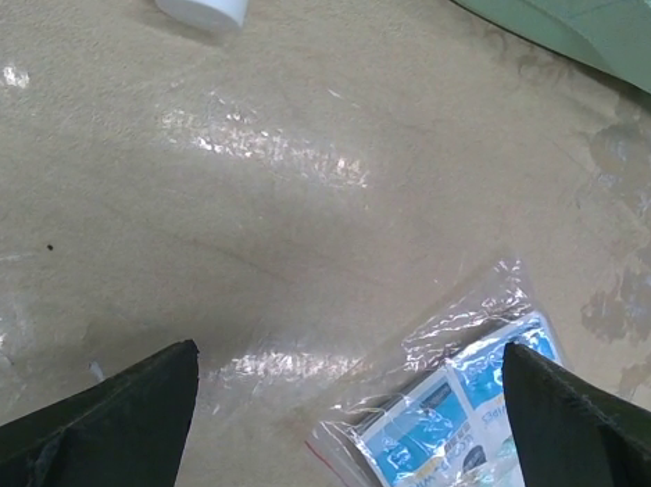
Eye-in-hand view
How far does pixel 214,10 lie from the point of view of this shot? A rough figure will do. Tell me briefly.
The range from the camera to pixel 214,10 is 0.16 m.
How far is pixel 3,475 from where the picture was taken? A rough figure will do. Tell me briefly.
The depth of pixel 3,475 is 0.07 m.
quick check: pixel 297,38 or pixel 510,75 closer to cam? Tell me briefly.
Weighing pixel 297,38 against pixel 510,75 for camera distance, the nearer is pixel 297,38.
